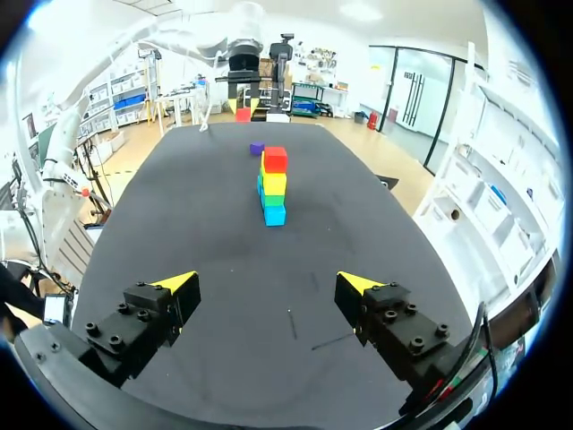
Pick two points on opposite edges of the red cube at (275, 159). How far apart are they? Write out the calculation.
Actual size ~ 3.3 cm
Edges: (264, 159), (287, 159)
Size in pixels = 287 - 264 = 23 px
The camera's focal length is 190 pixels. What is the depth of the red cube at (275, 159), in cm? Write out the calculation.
Depth = focal length * actual size / size in pixels = 190 * 3.3 / 23 = 27.3 cm
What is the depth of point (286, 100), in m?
3.29
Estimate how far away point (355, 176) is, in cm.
46.3
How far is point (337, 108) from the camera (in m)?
3.91
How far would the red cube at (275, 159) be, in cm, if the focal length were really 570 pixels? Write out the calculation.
Depth = focal length * actual size / size in pixels = 570 * 3.3 / 23 = 81.8 cm
